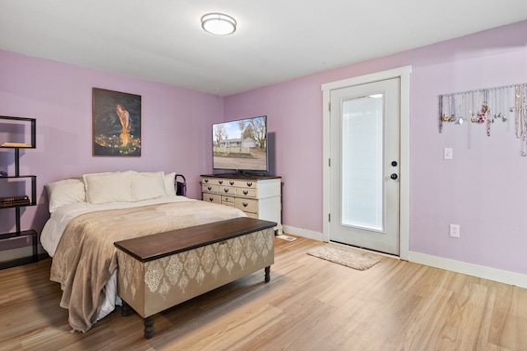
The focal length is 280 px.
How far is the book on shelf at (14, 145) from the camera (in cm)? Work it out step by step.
Endpoints: (0, 144), (31, 145)
Actual size ≈ 32.0 cm
Size in pixels = sqrt((31 - 0)^2 + (145 - 144)^2) = 31 px
Distance = focal length * actual size / size in pixels = 280 * 32.0 / 31 = 289.0 cm
